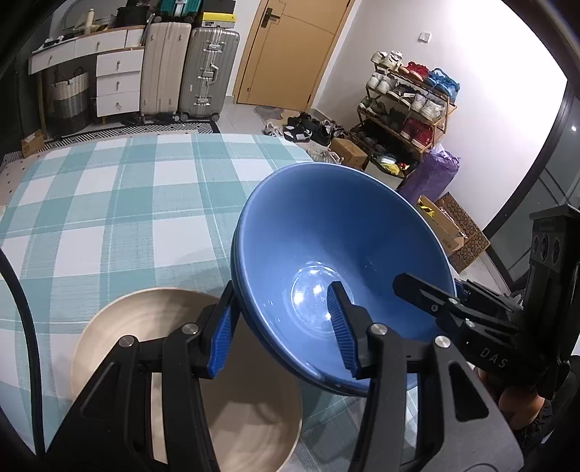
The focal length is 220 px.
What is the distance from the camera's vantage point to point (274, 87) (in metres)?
2.431

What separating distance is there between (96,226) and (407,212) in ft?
1.418

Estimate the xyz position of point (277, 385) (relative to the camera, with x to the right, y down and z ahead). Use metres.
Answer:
(-0.006, 0.165, 0.185)

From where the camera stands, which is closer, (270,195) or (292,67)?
(270,195)

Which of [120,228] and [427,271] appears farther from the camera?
[120,228]

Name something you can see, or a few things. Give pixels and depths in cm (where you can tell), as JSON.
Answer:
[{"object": "checked tablecloth", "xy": [108, 200], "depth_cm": 30.1}, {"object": "shoe rack", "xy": [410, 98], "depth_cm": 137.3}, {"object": "beige bowl", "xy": [253, 417]}]

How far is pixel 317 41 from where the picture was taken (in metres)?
2.054

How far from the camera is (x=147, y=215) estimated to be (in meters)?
0.311

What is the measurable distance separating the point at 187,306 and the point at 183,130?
1.837 meters

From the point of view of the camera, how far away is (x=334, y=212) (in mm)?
221

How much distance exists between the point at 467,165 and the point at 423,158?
0.462 meters

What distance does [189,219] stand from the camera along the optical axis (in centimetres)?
33.5

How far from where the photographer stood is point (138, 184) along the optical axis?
34.9cm

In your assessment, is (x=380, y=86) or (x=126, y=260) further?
(x=380, y=86)

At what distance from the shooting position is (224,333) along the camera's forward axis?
0.086 m

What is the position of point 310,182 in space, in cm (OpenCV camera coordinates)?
(2.5, -3.9, 20.2)

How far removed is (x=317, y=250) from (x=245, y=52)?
2672mm

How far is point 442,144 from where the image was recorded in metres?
1.477
